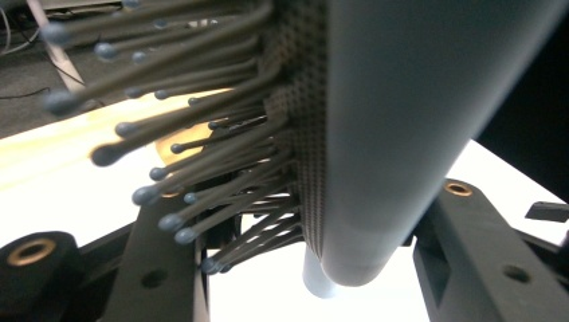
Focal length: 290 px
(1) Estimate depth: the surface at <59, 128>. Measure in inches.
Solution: I'd estimate 15.0 inches.
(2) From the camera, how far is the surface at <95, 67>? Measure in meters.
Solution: That's 1.399 meters.
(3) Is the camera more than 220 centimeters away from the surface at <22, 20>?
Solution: no
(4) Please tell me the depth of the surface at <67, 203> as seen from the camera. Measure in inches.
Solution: Estimated at 11.9 inches.
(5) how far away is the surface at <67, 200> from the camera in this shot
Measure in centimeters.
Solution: Maybe 30.5 centimeters.
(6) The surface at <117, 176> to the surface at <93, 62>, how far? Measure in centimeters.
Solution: 140.9 centimeters
